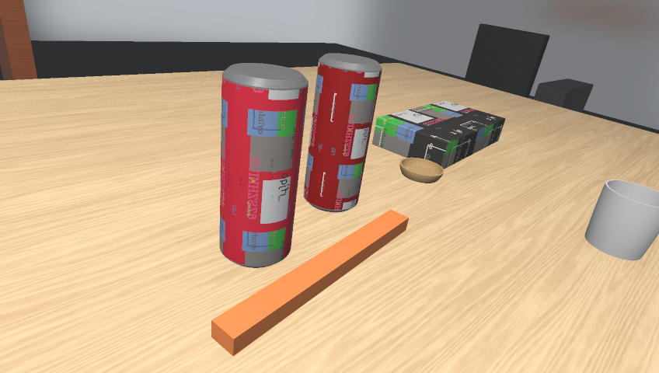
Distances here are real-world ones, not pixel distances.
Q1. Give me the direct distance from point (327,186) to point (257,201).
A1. approx. 10.9 centimeters

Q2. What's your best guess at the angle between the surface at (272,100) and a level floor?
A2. approx. 90 deg

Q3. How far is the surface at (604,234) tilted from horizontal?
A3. approx. 86 deg

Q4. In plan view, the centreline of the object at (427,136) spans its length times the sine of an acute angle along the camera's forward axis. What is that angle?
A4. approx. 49 deg

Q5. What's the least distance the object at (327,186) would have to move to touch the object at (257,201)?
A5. approx. 5.5 centimeters

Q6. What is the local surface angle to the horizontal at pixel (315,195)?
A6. approx. 90 deg

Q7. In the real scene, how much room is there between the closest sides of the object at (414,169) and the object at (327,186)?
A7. approx. 8.6 centimeters

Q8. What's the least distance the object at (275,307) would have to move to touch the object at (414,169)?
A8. approx. 10.2 centimeters

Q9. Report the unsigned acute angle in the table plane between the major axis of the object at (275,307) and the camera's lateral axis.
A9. approx. 51 deg

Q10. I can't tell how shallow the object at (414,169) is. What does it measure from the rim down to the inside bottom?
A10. approx. 0.9 centimeters

